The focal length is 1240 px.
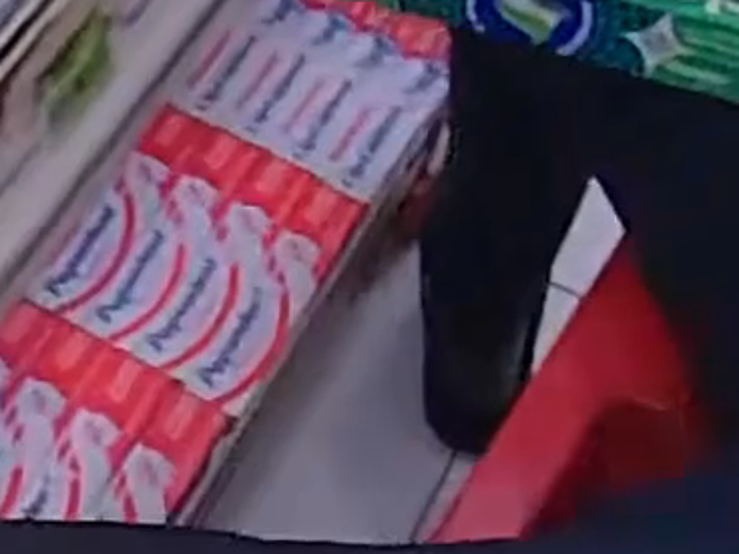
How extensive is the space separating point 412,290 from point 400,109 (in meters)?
0.194

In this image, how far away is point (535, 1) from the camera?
1.641ft

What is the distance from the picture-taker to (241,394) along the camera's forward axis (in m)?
0.881

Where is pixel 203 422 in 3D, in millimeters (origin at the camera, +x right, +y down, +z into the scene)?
(-116, 102, 873)

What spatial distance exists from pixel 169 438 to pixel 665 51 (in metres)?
0.495

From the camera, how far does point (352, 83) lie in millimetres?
1011

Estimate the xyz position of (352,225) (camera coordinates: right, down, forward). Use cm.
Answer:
(-1.3, -4.0, 96.3)

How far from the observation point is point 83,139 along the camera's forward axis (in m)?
0.692

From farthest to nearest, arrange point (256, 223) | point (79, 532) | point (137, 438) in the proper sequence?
point (256, 223)
point (137, 438)
point (79, 532)

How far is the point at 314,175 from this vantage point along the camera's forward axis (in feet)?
3.210

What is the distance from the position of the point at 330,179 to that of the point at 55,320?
0.795ft

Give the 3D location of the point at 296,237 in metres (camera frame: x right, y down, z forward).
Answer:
(-0.056, -0.030, 0.958)

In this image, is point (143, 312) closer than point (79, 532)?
No

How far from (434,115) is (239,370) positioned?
274 mm

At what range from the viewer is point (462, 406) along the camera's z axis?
3.687ft

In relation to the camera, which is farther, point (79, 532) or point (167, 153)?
point (167, 153)

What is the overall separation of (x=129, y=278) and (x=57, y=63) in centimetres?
29.0

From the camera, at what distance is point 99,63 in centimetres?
68.8

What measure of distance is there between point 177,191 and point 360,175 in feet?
0.475

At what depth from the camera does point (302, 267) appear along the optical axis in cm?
94.7

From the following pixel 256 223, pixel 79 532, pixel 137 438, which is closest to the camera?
pixel 79 532

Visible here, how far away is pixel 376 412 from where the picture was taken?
110.1 centimetres
